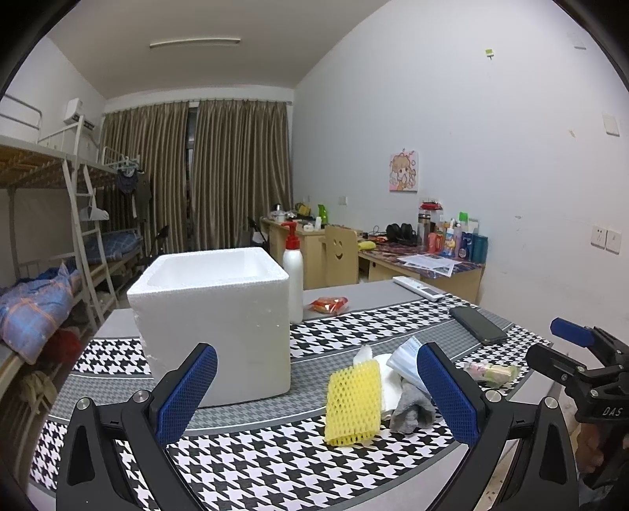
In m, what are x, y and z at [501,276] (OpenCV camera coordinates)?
(0.988, 0.014, 1.010)

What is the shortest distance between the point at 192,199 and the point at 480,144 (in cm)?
368.8

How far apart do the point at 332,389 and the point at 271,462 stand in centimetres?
11.9

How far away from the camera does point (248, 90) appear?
10.198 feet

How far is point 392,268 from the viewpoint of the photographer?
101.6 centimetres

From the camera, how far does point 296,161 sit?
11.723ft

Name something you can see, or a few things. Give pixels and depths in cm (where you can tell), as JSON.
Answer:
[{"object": "white pump bottle", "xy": [294, 275]}, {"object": "white tissue", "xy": [389, 377], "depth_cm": 29.6}, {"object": "grey sock", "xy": [413, 409], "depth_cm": 21.7}, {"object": "white foam box", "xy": [212, 322], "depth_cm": 22.6}, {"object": "yellow foam net", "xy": [354, 401]}, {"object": "red snack packet", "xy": [329, 305], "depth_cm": 53.0}]

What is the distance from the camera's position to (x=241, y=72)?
8.600ft

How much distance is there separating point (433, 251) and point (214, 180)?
3351 millimetres

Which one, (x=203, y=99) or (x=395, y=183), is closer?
(x=395, y=183)

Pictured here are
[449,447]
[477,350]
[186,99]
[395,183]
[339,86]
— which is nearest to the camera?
[449,447]

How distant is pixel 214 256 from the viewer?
36.0cm

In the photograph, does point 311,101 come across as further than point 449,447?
Yes

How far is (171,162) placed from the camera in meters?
2.982

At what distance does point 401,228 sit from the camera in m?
1.489

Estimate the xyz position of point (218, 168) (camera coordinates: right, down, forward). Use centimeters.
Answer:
(-153.4, -165.5, 332.6)

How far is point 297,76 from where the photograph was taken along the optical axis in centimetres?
296.5

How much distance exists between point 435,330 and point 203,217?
3.736 meters
